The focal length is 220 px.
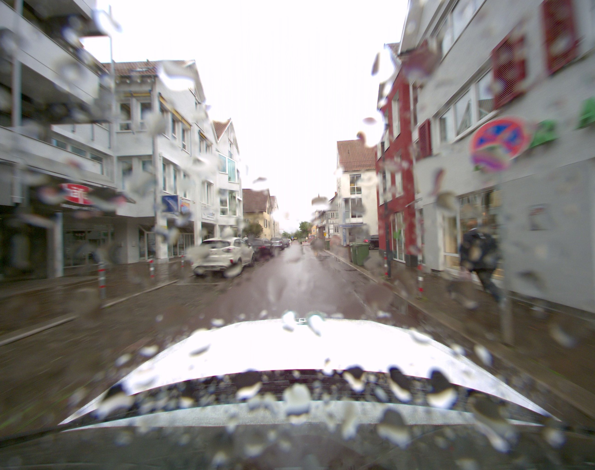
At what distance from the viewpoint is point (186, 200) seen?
16.6 m

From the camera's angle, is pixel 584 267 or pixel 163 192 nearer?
pixel 584 267

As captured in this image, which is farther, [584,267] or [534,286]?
[534,286]

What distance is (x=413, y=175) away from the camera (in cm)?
938

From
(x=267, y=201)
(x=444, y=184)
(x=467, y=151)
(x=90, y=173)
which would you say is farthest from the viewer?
(x=267, y=201)

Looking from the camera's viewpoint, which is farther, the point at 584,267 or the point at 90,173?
the point at 90,173

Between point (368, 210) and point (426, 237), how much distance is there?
19748 millimetres

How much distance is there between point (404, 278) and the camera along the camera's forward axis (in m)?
7.17

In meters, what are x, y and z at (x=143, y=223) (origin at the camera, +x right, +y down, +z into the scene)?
(-11.00, -0.72, 15.50)

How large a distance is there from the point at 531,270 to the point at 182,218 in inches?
687

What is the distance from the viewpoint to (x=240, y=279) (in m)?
7.91

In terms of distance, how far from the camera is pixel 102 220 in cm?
1371

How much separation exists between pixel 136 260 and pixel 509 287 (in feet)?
60.4

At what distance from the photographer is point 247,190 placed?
141 feet

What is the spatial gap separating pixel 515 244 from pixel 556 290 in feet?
3.28

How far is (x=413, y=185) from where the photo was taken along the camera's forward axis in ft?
30.9

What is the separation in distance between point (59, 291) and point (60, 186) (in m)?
3.05

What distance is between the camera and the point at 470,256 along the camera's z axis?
440 cm

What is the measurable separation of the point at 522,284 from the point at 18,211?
16208 millimetres

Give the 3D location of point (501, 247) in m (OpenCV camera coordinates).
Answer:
(4.20, 0.28, 4.69)

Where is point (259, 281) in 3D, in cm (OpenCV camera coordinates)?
(-137, 154, 724)

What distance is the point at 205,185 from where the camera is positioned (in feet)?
63.3

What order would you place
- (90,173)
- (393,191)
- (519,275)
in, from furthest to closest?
(393,191)
(90,173)
(519,275)
